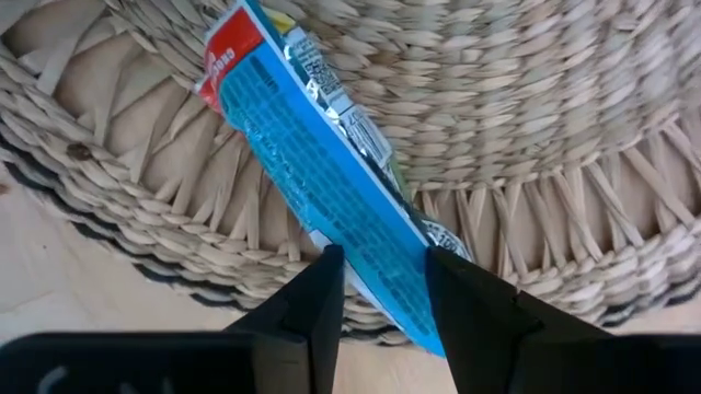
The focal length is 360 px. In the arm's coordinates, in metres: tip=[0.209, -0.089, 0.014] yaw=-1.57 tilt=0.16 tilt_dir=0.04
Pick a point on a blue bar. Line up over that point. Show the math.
Blue bar: pixel (328, 187)
Spot straight below the gripper: (386, 258)
Error right in the image ≈ -0.018 m
Error up in the image ≈ 0.023 m
Image right, in the arm's axes = (cos(yaw), sin(yaw)) = (cos(-1.57), sin(-1.57)) = (0.001, -1.000)
Image up, in the arm's axes = (-sin(yaw), cos(yaw)) = (1.000, 0.001)
Move = error right · image right + error up · image up = -0.018 · (0.001, -1.000) + 0.023 · (1.000, 0.001) = (0.023, 0.018) m
Target = tip + move = (0.209, -0.089) + (0.023, 0.018) = (0.232, -0.071) m
Distance to move = √(0.023² + 0.018²) = 0.029 m
Lined up before moving (within 0.02 m)? 0.029 ≥ 0.02, so no
